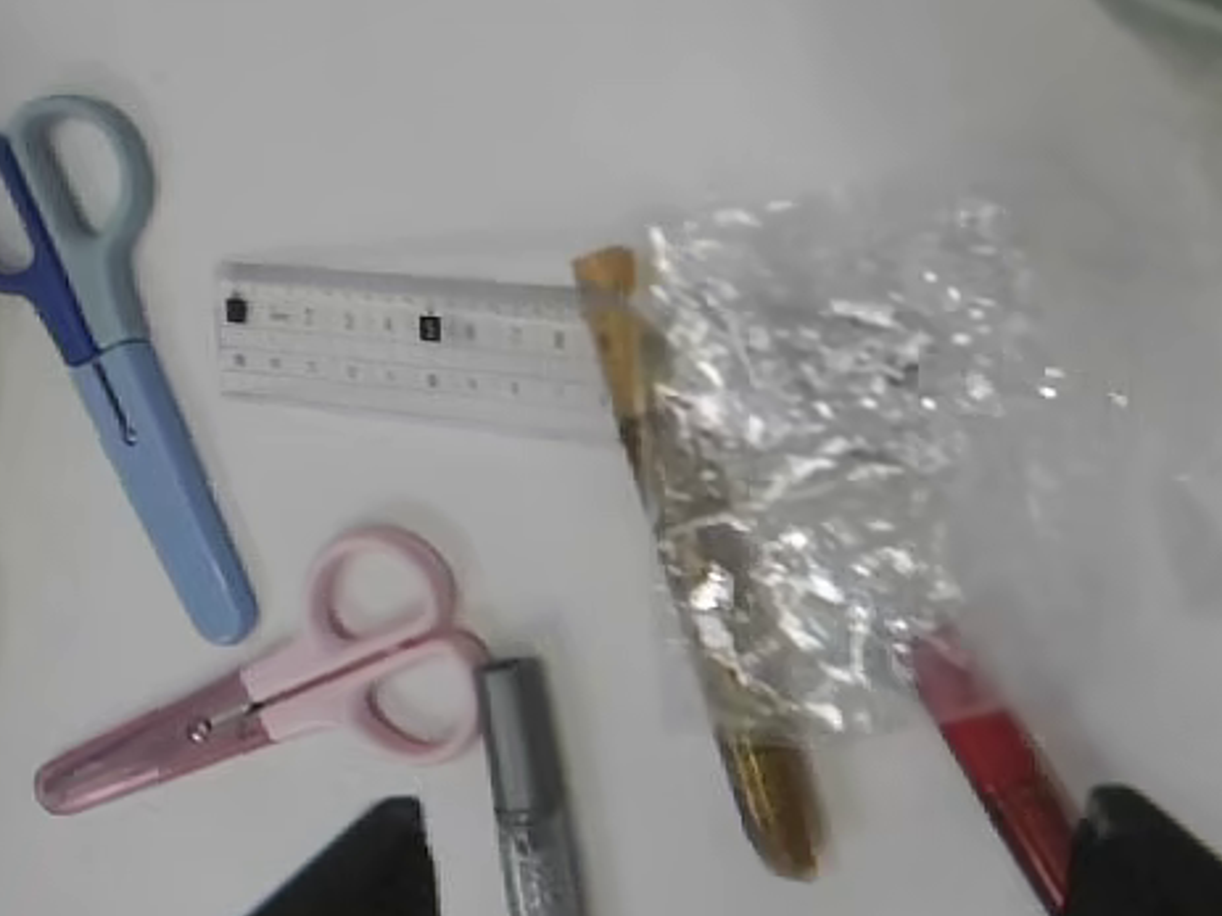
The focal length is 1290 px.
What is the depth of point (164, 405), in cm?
29.3
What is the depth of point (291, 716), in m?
0.30
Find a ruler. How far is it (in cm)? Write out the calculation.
Pixel: (489, 355)
Edges: (410, 414), (424, 278)
Size in the image = sqrt((424 - 410)^2 + (414 - 278)^2) = 137 px
Real size: about 2.9 cm
Distance from the camera = focal length * real size / size in the image = 1290 * 2.9 / 137 = 27.3 cm
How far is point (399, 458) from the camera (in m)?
0.28
